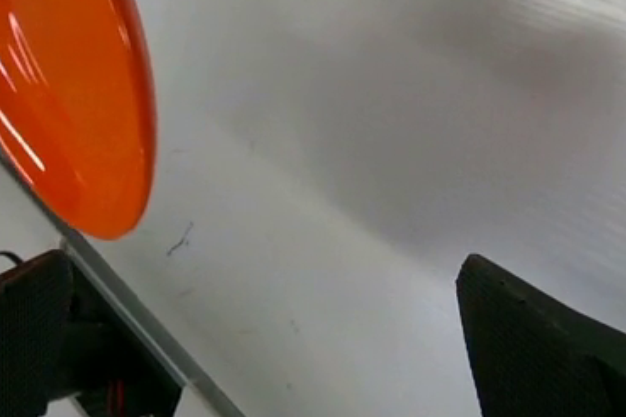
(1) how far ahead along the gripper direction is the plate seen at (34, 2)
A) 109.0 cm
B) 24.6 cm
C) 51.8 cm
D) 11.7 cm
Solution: D
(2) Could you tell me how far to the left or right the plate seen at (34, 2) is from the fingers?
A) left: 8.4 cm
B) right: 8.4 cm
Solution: A
